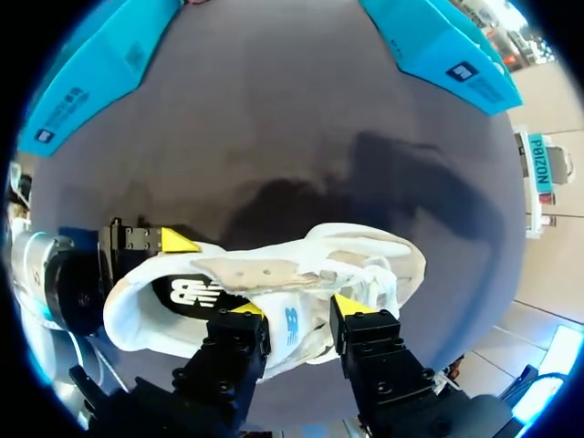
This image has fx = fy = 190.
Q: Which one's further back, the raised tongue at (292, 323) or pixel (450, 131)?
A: pixel (450, 131)
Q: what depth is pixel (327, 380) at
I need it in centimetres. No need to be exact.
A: Looks like 22 cm.
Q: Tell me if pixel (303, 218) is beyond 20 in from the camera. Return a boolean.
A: False
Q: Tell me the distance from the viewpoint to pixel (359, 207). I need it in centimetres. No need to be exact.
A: Somewhere near 21 cm.
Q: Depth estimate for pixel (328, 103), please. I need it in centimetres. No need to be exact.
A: 19 cm from the camera.
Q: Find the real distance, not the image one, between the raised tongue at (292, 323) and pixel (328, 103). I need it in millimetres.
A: They're about 224 mm apart.
